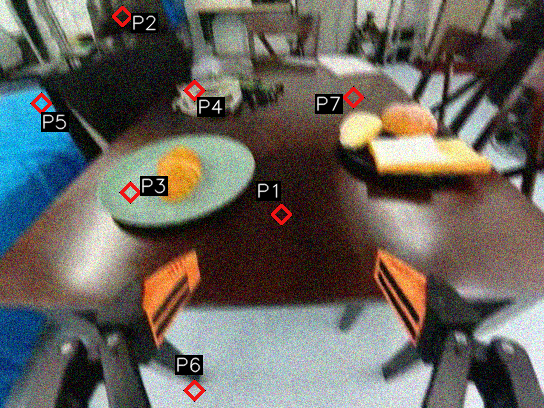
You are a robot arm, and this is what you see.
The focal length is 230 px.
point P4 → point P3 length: 45.3 cm
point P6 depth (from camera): 73.1 cm
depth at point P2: 218.3 cm
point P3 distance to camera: 38.5 cm
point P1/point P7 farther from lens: point P7
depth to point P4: 70.3 cm
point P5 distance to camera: 126.6 cm
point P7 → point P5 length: 161.7 cm
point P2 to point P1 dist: 292.6 cm
